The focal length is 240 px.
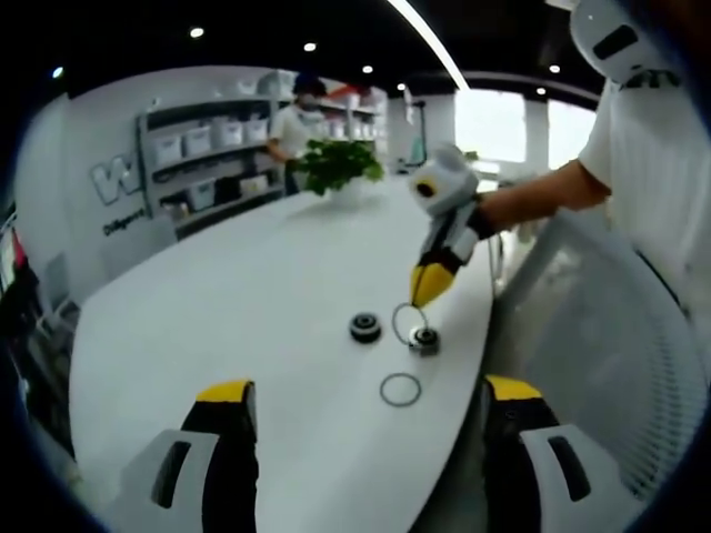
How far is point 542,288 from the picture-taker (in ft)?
0.811

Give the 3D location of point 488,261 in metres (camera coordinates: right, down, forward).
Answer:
(0.274, -0.024, 0.465)

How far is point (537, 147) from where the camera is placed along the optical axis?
10.853ft

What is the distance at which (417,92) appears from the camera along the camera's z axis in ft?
13.534

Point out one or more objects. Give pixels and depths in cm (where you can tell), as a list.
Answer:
- ring [397,323]
- potted plant [339,166]: 82.1 cm
- wheel [423,339]: 27.2 cm

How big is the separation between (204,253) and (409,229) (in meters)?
0.663

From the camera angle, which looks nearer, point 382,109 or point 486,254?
point 486,254

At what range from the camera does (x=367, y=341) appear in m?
0.299

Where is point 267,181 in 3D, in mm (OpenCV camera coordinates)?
(-1179, -1122, 2599)

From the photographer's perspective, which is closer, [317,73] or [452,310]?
[452,310]

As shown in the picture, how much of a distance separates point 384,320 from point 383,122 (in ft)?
15.701

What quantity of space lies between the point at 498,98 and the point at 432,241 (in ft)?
17.671

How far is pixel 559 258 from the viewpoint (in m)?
0.227

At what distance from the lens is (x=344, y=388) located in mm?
243

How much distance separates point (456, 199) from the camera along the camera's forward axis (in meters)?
0.246

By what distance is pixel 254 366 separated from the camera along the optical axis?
270 millimetres

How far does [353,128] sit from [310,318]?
3898 millimetres

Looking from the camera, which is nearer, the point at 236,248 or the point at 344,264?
the point at 344,264
